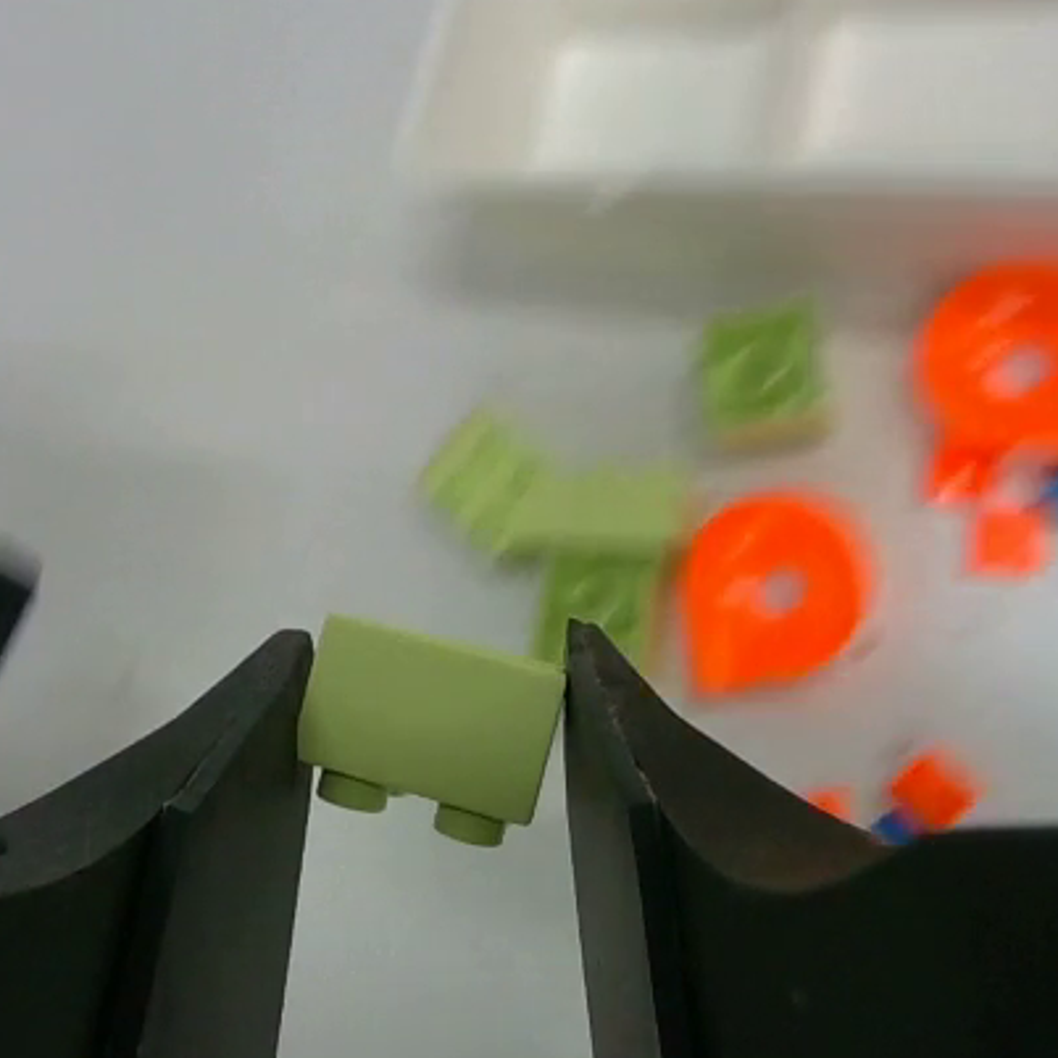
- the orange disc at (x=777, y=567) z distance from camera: 0.270 m
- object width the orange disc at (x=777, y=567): 0.047 m
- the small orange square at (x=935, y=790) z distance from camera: 0.252 m
